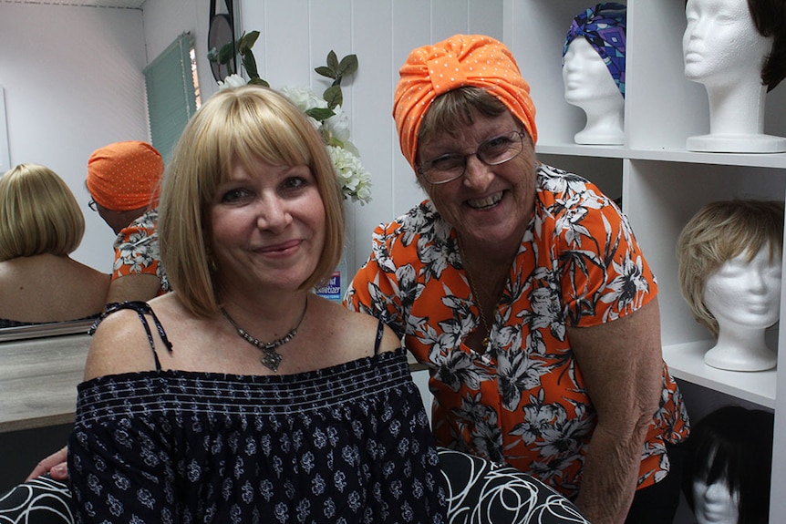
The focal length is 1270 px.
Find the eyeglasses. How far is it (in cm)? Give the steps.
Position in the image: (483, 154)
Endpoints: (420, 176), (523, 140)
Size in the image = sqrt((523 - 420)**2 + (176 - 140)**2) = 109 px
Actual size ~ 12.6 cm
Depth = focal length * actual size / size in the image = 1270 * 12.6 / 109 = 146.8 cm
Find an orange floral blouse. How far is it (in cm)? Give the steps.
Position in the image: (525, 329)
Endpoints: (413, 209), (654, 482)
Size in the image = sqrt((654 - 413)**2 + (482 - 209)**2) = 364 px
Actual size ~ 45.2 cm
Depth = focal length * actual size / size in the image = 1270 * 45.2 / 364 = 157.7 cm
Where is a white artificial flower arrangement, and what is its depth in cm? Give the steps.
Position in the image: (315, 113)
Endpoints: (243, 36), (370, 200)
Size in the image = sqrt((370 - 243)**2 + (200 - 36)**2) = 207 px
Actual size ~ 34.7 cm
Depth = focal length * actual size / size in the image = 1270 * 34.7 / 207 = 212.9 cm
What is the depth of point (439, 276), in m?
1.587
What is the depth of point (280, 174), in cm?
140.0
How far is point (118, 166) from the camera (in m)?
1.935
